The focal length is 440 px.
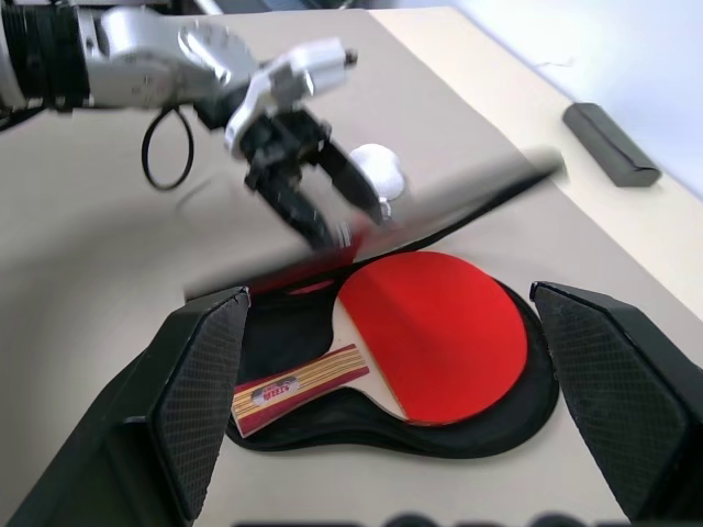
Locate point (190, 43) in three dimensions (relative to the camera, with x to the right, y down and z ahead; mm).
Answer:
(-107, -152, 301)

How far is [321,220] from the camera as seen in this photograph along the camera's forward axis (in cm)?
29.3

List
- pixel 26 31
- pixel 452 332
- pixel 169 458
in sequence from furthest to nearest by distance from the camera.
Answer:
pixel 452 332 > pixel 26 31 > pixel 169 458

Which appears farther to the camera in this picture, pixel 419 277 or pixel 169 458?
pixel 419 277

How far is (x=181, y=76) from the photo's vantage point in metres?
0.300

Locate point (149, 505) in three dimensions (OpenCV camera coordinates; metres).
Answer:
(-0.028, 0.035, 0.062)

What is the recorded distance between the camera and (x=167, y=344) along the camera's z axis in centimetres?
7.1

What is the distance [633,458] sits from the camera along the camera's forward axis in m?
0.069

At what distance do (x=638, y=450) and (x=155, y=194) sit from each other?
403 millimetres

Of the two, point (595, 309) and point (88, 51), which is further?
point (88, 51)

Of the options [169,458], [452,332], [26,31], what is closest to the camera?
[169,458]

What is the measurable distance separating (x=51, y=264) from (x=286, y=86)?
0.757 feet

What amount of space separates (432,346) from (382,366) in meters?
0.047

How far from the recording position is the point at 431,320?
1.180 feet

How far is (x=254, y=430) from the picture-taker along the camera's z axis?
27.4 cm

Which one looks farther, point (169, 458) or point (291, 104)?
point (291, 104)

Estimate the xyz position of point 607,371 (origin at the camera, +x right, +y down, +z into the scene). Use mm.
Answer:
(46, 19, 75)

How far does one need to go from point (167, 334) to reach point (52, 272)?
32.5 centimetres

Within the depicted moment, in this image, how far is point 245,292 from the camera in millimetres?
104

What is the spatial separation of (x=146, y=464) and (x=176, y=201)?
1.199 feet

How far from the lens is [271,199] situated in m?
0.297

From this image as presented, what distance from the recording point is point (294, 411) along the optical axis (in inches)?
11.55

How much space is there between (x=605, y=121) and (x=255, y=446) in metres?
0.633
